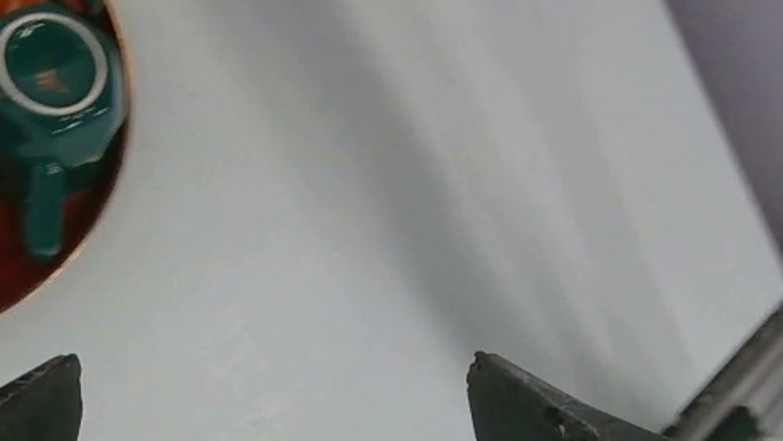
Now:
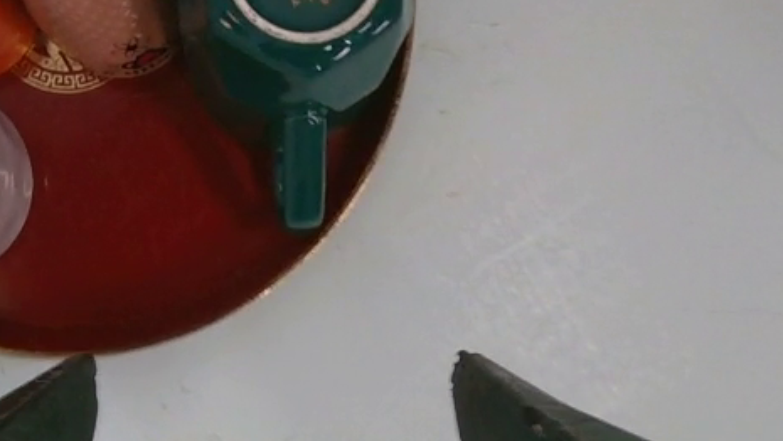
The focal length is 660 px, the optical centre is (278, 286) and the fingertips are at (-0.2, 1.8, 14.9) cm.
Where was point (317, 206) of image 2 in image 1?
[55, 238]
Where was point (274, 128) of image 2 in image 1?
[23, 177]
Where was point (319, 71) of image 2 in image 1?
[57, 134]
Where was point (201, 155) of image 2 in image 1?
out of view
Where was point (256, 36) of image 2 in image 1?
[14, 106]
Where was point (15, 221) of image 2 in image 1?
out of view
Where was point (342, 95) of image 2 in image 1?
[74, 155]
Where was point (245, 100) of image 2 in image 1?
[2, 152]
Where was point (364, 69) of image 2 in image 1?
[89, 139]
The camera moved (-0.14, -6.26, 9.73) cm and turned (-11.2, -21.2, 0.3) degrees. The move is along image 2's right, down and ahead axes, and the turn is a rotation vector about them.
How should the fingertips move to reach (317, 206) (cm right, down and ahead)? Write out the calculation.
Match in image 1: (55, 238)
Lens distortion: small
With the camera's turn undone = (55, 238) rotated by (11.2, 21.2, -0.3) degrees = (304, 110)
Parallax in y = 110 - 206 = -96 px
Pixels from centre = 110 - 286 = -176 px
Depth = (focal length × move down - pixels from centre × move ahead) / parallax = (660 × (-6.26) - (-176) × 9.73) / (-96) = (-4131.6 - (-1712.48)) / (-96) = -2419.12 / (-96) = 25.2 cm
Right of the camera = (x - centre x) × depth / focal length = (317 - 278) × 25.2 / 660 = 1.5 cm
Down from the camera = (y - centre y) × depth / focal length = (206 - 286) × 25.2 / 660 = -3.1 cm
Offset = (right, down, depth) - fingertips = (1.5, -3.1, 25.2) - (-0.2, 1.8, 14.9) = (1.7, -4.9, 10.3) cm
Would closing now pinch that exact spot? no
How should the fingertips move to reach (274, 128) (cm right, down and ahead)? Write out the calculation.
Match in image 1: (23, 177)
Lens distortion: small
With the camera's turn undone = (23, 177) rotated by (11.2, 21.2, -0.3) degrees = (273, 50)
Parallax in y = 50 - 128 = -78 px
Pixels from centre = 50 - 286 = -236 px
Depth = (focal length × move down - pixels from centre × move ahead) / parallax = (660 × (-6.26) - (-236) × 9.73) / (-78) = (-4131.6 - (-2296.28)) / (-78) = -1835.32 / (-78) = 23.5 cm
Right of the camera = (x - centre x) × depth / focal length = (274 - 278) × 23.5 / 660 = -0.1 cm
Down from the camera = (y - centre y) × depth / focal length = (128 - 286) × 23.5 / 660 = -5.6 cm
Offset = (right, down, depth) - fingertips = (-0.1, -5.6, 23.5) - (-0.2, 1.8, 14.9) = (0.1, -7.4, 8.6) cm
Would closing now pinch that exact spot? no
